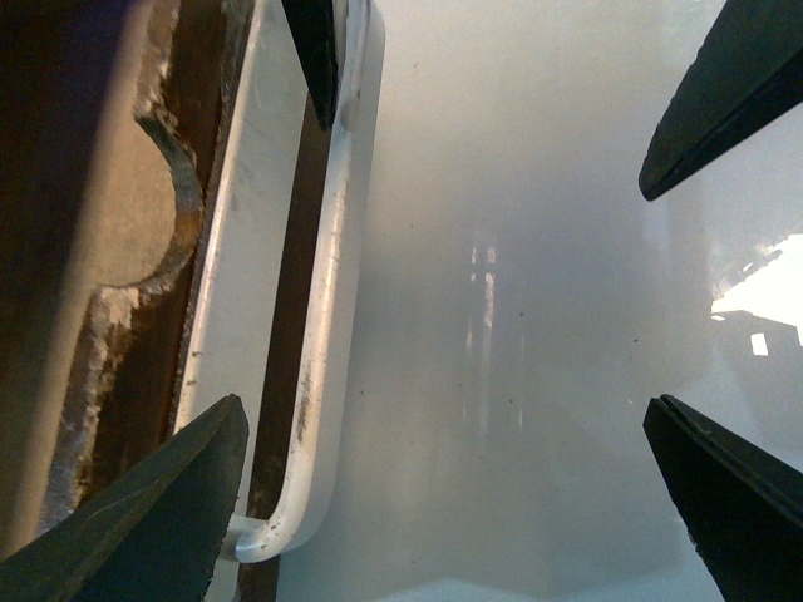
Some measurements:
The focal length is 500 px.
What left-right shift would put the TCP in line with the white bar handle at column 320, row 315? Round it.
Left 1in
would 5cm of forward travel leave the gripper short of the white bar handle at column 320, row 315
No
